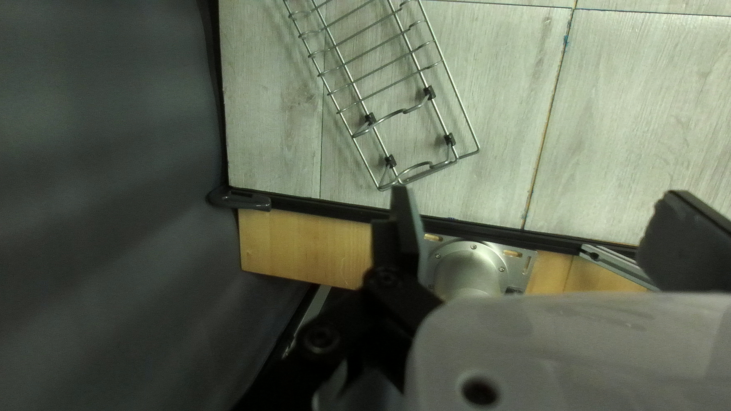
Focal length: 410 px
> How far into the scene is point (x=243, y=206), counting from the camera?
25.7 in
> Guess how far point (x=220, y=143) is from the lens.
25.9 in
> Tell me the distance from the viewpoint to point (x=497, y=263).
23.0 in
